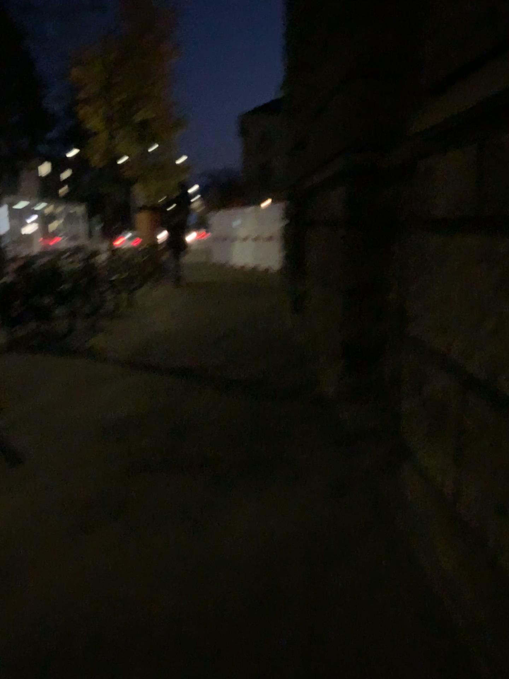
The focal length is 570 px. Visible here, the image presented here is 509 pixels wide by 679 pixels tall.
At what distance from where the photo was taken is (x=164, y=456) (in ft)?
11.0

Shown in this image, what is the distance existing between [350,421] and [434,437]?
1.50m

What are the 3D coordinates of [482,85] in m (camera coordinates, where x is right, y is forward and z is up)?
(0.75, 1.85, 0.80)

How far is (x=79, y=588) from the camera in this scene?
2143 millimetres

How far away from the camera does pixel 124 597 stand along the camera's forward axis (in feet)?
6.86

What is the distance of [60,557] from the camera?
7.72 ft

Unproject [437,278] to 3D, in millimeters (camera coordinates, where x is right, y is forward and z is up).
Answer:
(724, 2236, 210)

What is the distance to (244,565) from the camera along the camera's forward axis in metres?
2.27

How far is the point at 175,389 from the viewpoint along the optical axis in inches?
185

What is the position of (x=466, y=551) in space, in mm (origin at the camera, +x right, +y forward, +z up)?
(750, 1999, -772)

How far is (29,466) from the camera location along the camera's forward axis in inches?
128

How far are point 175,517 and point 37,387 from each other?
2720 mm

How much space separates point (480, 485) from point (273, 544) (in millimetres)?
941

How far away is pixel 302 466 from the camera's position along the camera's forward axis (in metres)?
3.17

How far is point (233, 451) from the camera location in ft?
11.2

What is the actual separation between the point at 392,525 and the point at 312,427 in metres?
1.27

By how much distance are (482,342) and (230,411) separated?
2.53 meters
